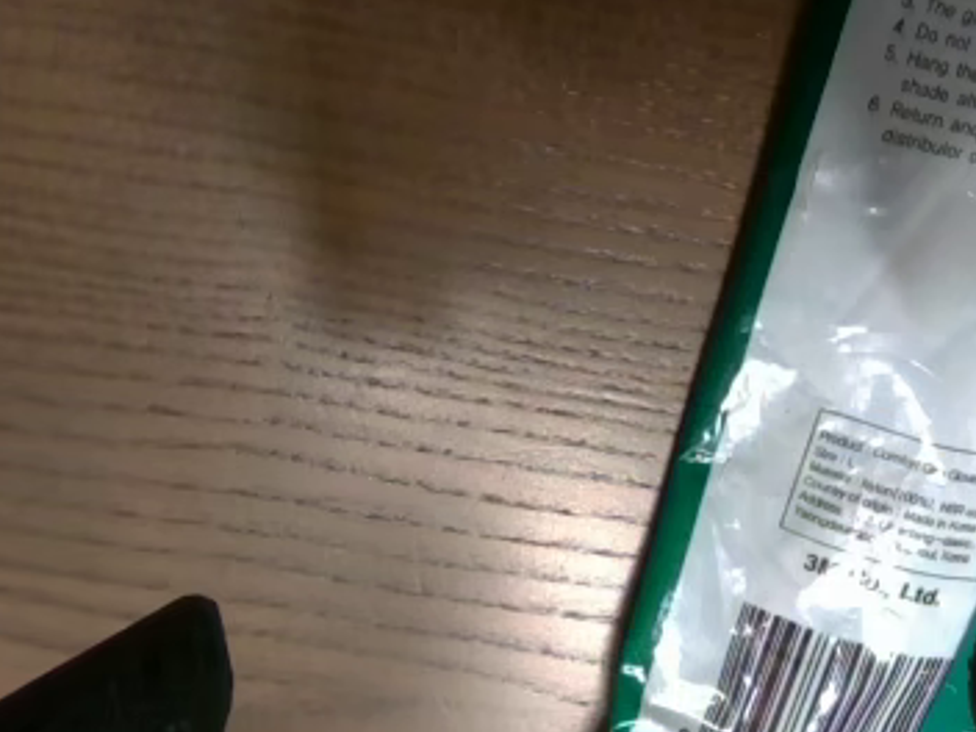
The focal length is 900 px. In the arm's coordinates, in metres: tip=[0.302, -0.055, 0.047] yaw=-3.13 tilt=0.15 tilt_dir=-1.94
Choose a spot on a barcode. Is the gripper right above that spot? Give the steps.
Barcode: pixel (822, 705)
Spot straight below the gripper: (573, 436)
Gap right in the picture ≈ 0.041 m
Gap up in the picture ≈ -0.045 m
Picture right, in the arm's axes = (cos(yaw), sin(yaw)) = (cos(-3.13), sin(-3.13)) = (-1.000, -0.012)
Picture up, in the arm's axes = (-sin(yaw), cos(yaw)) = (0.012, -1.000)
Move = gap right · picture right + gap up · picture up = 0.041 · (-1.000, -0.012) + (-0.045) · (0.012, -1.000) = (-0.042, 0.045) m
Goal = tip + move = (0.302, -0.055) + (-0.042, 0.045) = (0.260, -0.010) m
Length of the move = √((-0.042)² + 0.045²) = 0.062 m
Lined up (within 0.02 m)? 0.062 ≥ 0.02, so no
